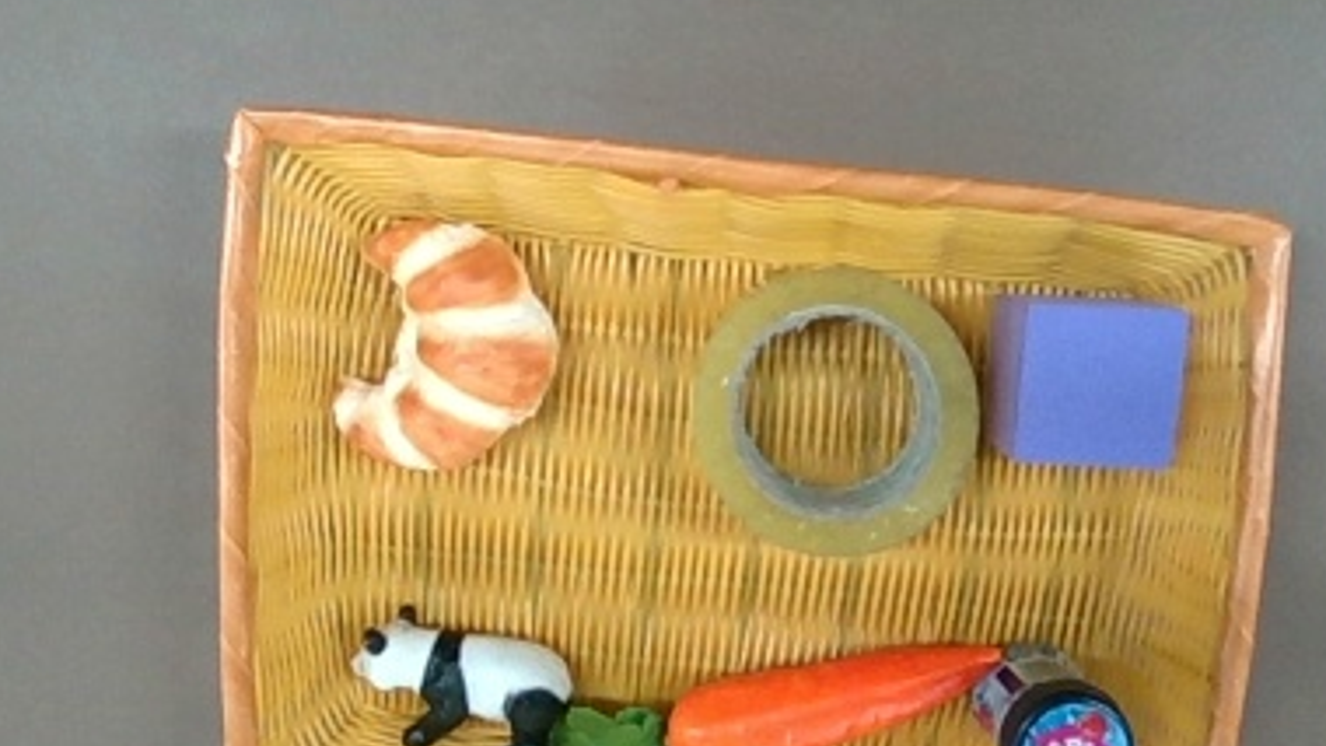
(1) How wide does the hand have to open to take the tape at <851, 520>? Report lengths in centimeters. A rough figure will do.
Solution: About 11 centimeters
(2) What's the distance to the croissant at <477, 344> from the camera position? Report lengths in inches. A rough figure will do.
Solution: About 20 inches
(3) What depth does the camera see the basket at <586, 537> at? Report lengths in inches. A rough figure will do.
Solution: About 23 inches
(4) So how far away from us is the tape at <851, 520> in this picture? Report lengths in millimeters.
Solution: About 528 millimeters
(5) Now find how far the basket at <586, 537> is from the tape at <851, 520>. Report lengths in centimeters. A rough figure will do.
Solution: About 12 centimeters
